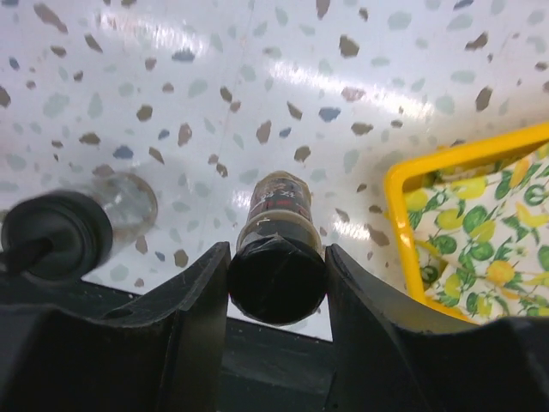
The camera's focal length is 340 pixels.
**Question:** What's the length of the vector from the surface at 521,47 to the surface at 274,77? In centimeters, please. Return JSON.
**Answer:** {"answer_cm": 21}

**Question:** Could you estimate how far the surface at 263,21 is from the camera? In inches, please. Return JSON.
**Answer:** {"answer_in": 11}

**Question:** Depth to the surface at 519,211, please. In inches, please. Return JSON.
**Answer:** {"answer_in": 11}

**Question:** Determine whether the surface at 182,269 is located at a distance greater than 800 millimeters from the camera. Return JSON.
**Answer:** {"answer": false}

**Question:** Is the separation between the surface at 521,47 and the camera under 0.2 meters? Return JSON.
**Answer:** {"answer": false}

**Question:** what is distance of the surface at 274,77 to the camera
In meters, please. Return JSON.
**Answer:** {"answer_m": 0.29}

